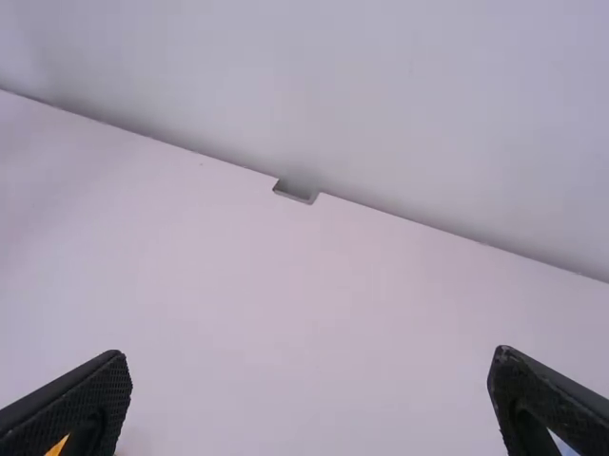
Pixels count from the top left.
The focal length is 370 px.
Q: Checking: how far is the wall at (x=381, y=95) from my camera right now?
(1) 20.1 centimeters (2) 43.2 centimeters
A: 2
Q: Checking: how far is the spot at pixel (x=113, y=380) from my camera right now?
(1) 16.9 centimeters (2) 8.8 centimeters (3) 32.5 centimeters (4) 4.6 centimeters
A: 2
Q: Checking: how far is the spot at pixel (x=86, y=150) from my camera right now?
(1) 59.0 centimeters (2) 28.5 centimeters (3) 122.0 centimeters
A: 1
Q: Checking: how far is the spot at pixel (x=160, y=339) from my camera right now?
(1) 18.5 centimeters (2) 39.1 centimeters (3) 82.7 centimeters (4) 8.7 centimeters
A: 2
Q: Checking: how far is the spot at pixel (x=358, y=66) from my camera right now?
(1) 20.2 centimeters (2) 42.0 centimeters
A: 2
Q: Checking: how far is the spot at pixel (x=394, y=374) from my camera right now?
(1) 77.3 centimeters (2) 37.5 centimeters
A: 2
